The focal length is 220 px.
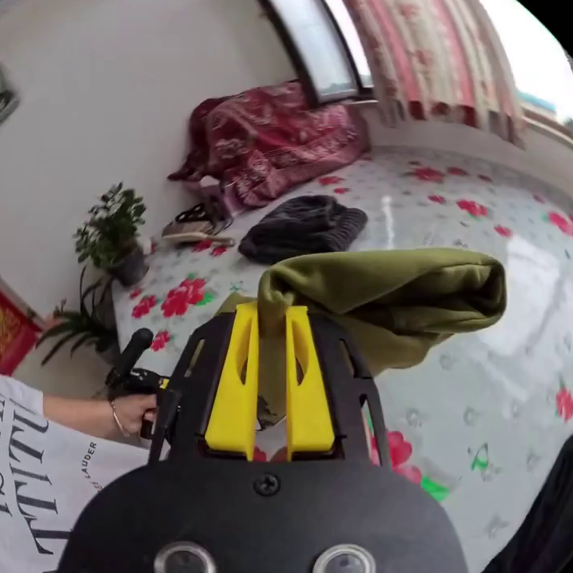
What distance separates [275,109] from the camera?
1365 mm

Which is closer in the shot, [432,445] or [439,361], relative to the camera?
[432,445]

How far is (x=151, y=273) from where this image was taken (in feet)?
3.884

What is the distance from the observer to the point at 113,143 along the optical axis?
106.8 cm

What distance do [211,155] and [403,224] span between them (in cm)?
126.8

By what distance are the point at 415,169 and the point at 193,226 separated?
1.515m

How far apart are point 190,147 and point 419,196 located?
64.22 inches

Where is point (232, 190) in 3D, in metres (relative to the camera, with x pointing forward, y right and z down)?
(1.305, -0.322, -0.602)

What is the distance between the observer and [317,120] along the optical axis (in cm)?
148.8

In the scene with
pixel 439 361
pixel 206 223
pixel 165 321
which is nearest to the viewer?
pixel 439 361

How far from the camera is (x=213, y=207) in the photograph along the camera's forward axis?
55.16 inches

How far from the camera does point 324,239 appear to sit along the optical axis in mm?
749

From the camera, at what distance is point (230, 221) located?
1.326m

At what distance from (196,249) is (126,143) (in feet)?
3.311

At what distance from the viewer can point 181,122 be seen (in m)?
1.376

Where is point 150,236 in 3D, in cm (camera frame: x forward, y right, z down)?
(146.4, -100.2, -40.1)

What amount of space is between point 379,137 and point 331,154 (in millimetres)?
649

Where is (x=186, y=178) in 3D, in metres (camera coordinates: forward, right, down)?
(1.487, -0.725, -0.835)

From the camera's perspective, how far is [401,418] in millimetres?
371

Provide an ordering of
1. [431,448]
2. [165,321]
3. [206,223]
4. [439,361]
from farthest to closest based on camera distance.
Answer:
[206,223], [165,321], [439,361], [431,448]

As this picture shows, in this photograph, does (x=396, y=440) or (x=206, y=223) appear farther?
(x=206, y=223)

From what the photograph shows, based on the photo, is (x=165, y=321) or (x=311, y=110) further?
(x=311, y=110)

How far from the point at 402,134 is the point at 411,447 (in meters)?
2.171
